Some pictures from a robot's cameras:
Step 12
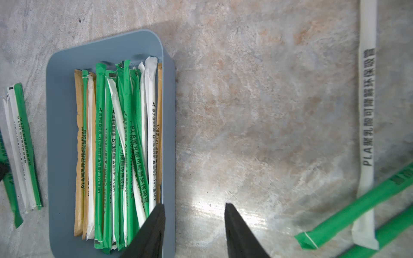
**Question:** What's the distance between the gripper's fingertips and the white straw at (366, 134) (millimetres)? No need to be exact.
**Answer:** 154

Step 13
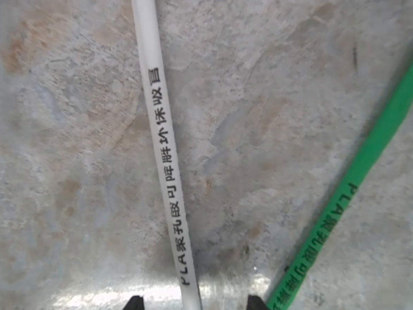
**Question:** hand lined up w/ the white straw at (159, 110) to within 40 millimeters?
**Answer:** Nope

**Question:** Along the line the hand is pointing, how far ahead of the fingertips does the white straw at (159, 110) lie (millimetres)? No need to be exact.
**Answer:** 38

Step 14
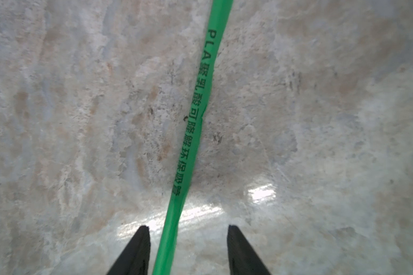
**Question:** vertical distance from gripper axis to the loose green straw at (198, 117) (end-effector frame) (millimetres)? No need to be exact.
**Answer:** up: 48

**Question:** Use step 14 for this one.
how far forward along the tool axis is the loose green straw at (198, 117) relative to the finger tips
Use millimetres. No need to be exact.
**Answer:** 37

